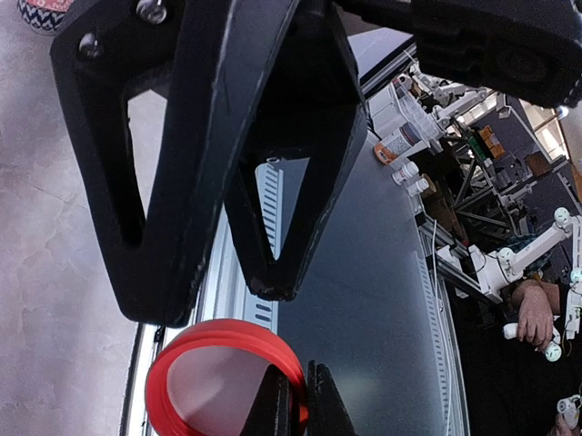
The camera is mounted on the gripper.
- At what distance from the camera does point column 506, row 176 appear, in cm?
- 314.4 centimetres
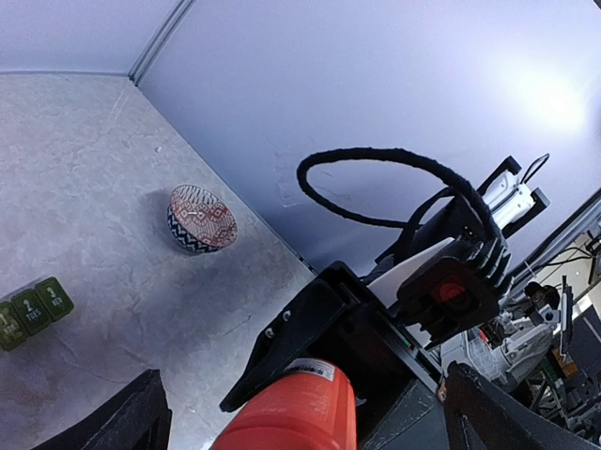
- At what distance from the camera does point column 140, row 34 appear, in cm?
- 64.5 centimetres
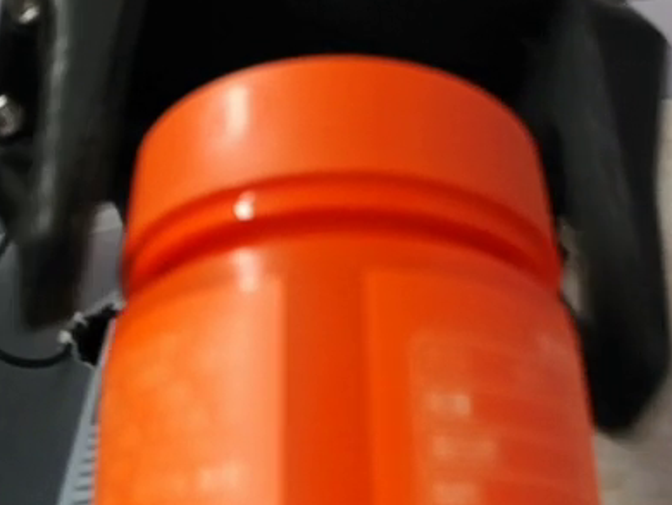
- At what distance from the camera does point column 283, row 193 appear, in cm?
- 7.9 centimetres
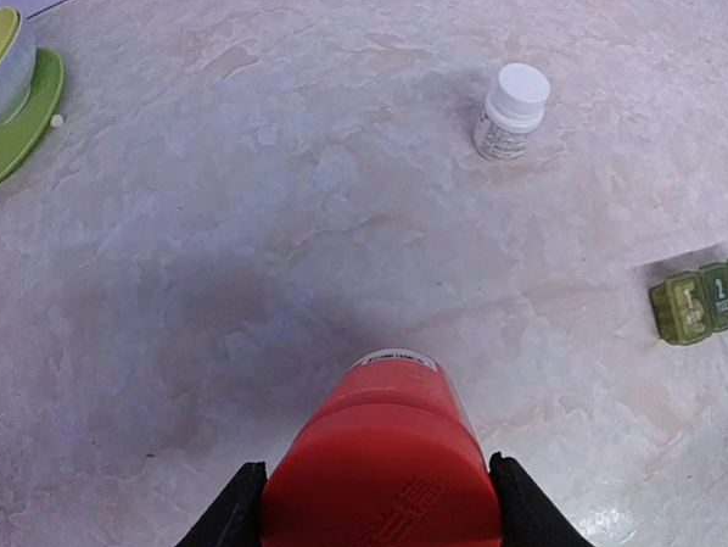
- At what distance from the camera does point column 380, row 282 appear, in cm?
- 22.9 centimetres
